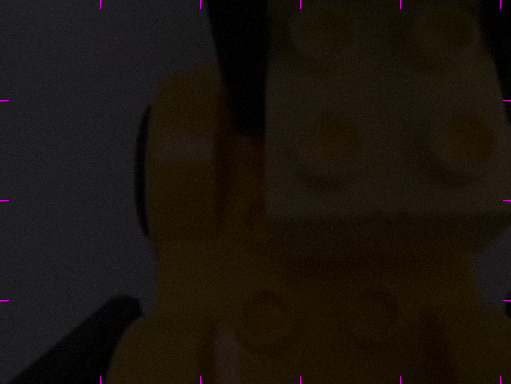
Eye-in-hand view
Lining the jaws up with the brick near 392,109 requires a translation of 0.8 cm to the right and 4.0 cm up.
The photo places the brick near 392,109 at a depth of 7.6 cm.
